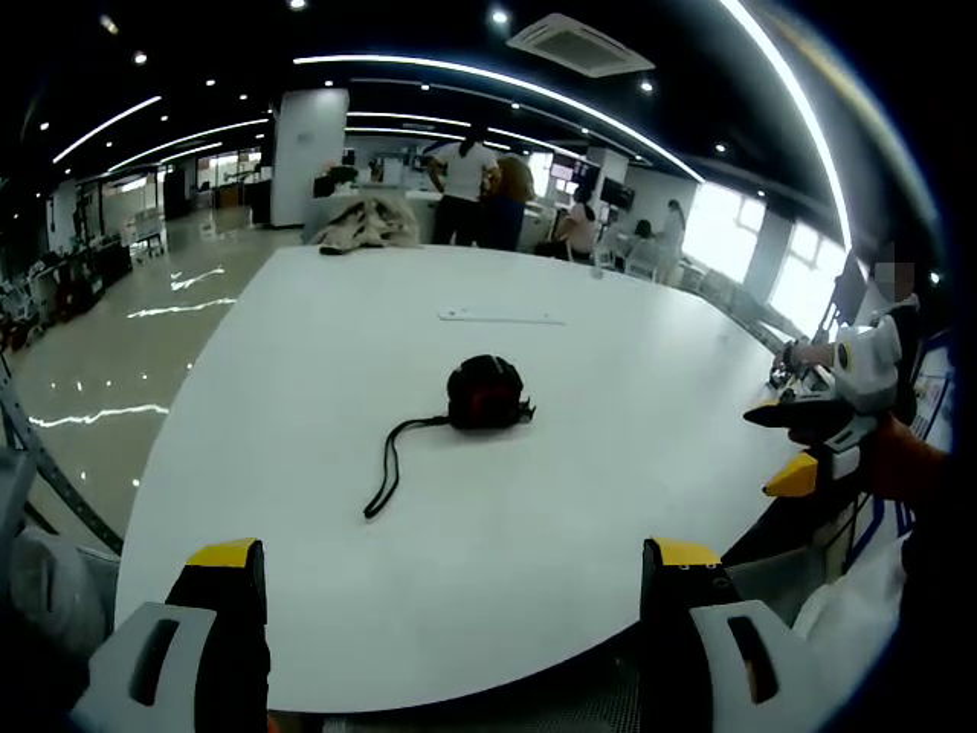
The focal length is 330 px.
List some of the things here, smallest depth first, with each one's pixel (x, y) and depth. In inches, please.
1. black tape measure: [484, 391], 14.2 in
2. white ruler: [466, 315], 25.6 in
3. black monitor: [614, 193], 136.6 in

